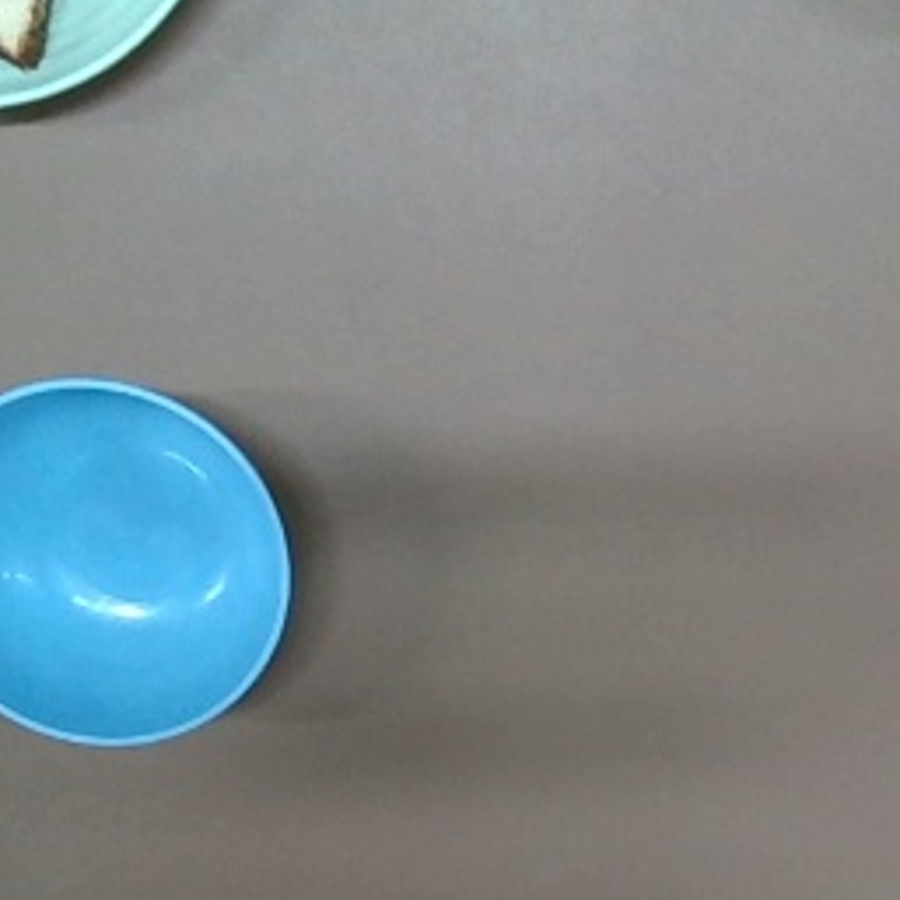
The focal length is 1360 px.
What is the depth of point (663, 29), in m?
0.492
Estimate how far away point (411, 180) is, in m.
0.502
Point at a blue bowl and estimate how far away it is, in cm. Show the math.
Location: (103, 558)
Edges: (98, 379), (98, 744)
Size in the image = 744 − 379 = 365 px
Physical size ≈ 13.4 cm
Distance from the camera = focal length × physical size ÷ size in the image = 1360 × 13.4 ÷ 365 = 49.9 cm
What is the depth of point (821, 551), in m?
0.557
